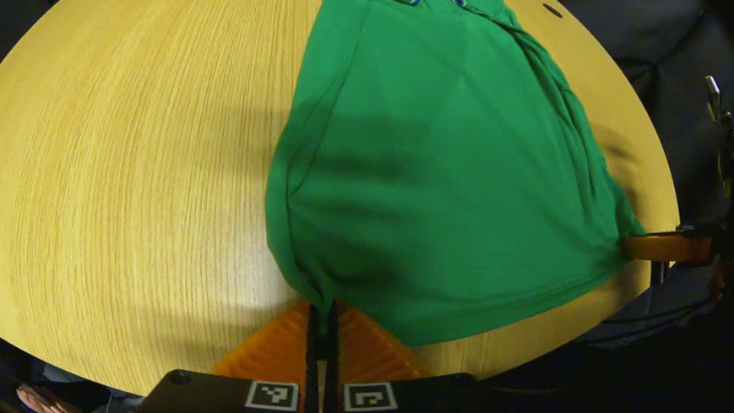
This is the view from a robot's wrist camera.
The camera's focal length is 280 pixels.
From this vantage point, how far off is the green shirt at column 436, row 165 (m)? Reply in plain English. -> Looks like 0.177 m.
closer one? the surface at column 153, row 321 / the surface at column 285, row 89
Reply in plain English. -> Pretty sure it's the surface at column 153, row 321.
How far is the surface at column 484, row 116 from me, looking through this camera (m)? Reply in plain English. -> About 0.198 m.
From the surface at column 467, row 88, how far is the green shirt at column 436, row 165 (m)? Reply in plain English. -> approx 0.095 m
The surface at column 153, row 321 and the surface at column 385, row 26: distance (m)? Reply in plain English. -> ~0.340 m
